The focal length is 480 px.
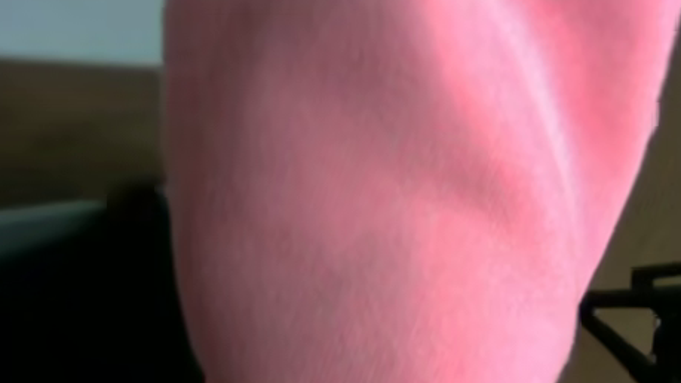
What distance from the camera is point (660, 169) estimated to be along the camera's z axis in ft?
2.188

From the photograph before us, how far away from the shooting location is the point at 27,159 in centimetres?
44.6

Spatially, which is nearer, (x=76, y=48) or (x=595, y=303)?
(x=595, y=303)

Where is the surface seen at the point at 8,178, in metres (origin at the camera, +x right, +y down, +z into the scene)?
(-0.271, -0.010, 0.426)

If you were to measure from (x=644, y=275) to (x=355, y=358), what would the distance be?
34.3 cm

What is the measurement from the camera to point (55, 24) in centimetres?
49.5

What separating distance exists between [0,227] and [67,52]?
11.53 inches

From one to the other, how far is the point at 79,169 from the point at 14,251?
0.585 ft

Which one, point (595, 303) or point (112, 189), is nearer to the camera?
point (595, 303)

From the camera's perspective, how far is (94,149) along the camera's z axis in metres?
0.489

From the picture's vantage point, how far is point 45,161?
45.5 centimetres

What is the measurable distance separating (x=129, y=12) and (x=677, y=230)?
76.2cm

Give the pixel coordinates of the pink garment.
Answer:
[407, 204]

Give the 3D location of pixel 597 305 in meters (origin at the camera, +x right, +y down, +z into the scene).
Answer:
(0.157, 0.070, 0.277)

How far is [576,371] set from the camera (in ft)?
2.342

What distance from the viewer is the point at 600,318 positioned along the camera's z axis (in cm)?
28.4

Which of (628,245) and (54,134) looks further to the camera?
(628,245)

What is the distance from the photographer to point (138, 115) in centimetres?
54.6
